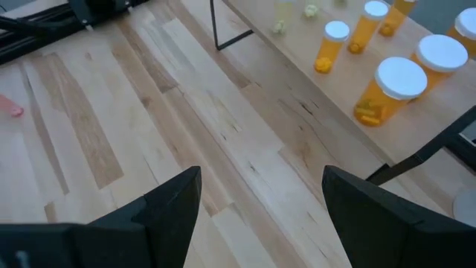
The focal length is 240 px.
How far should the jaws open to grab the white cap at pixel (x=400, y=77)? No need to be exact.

5 cm or so.

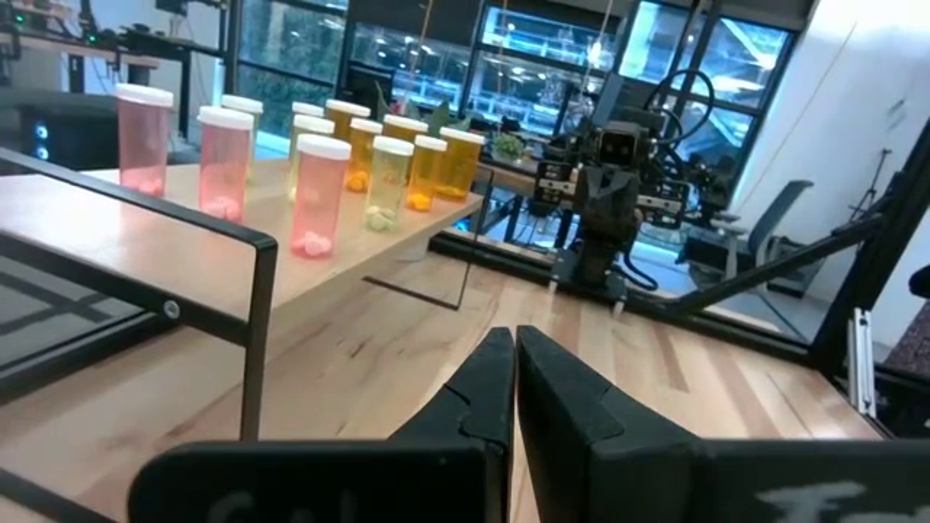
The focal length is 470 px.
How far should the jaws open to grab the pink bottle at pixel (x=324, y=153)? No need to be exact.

2 cm or so.

